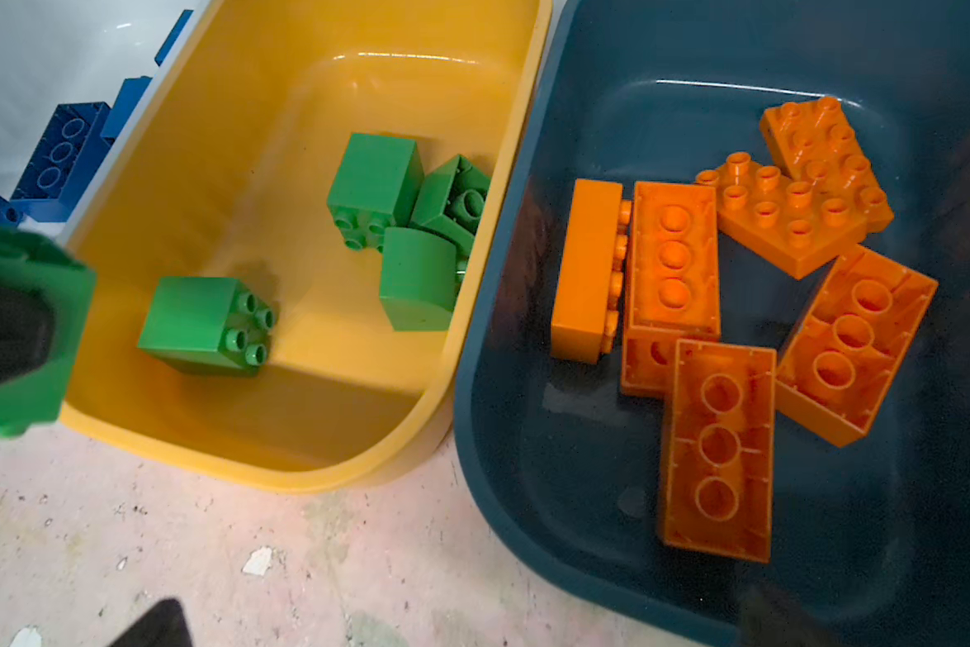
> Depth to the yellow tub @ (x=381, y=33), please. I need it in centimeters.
31.2 cm
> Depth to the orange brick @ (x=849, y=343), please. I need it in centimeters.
20.5 cm
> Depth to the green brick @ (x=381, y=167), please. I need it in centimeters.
24.9 cm
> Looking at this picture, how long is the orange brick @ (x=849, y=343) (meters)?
0.068 m
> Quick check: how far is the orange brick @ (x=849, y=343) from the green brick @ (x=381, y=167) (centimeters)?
19.6 cm
